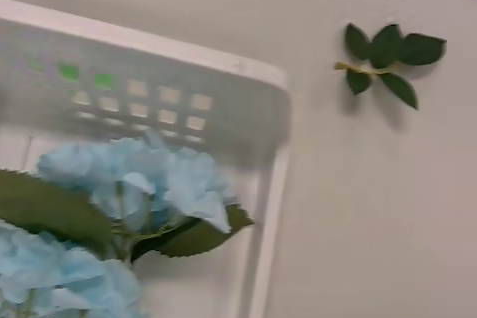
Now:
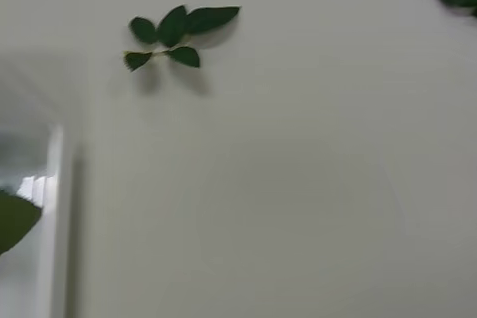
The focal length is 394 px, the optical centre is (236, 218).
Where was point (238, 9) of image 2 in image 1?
[443, 42]
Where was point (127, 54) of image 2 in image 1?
[340, 66]
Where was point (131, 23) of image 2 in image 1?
[344, 30]
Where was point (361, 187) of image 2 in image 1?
out of view
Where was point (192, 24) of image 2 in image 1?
[405, 51]
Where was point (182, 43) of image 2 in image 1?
[389, 66]
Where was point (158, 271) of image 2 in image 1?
[337, 294]
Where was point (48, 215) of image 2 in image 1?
[271, 231]
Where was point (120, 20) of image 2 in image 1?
[332, 21]
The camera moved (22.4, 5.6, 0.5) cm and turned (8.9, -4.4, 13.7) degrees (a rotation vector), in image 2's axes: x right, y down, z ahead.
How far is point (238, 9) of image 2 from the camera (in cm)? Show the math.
Same point in image 1: (443, 42)
Lens distortion: small
Without the rotation = (443, 42) rotated by (-8.9, 4.4, -13.7) degrees = (428, 60)
Disparity in x = 428 − 238 = 190 px
Pixels from centre = 428 − 236 = 192 px
Depth = (focal length × move right − pixels from centre × move ahead) / disparity = (394 × 22.4 − 192 × 0.5) / 190 = (8825.6 − 96) / 190 = 8729.6 / 190 = 45.9 cm
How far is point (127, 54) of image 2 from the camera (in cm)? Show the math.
Same point in image 1: (340, 66)
Lens distortion: small
Without the rotation = (340, 66) rotated by (-8.9, 4.4, -13.7) degrees = (336, 107)
Disparity in x = 336 − 127 = 209 px
Pixels from centre = 336 − 236 = 100 px
Depth = (focal length × move right − pixels from centre × move ahead) / disparity = (394 × 22.4 − 100 × 0.5) / 209 = (8825.6 − 50) / 209 = 8775.6 / 209 = 42.0 cm
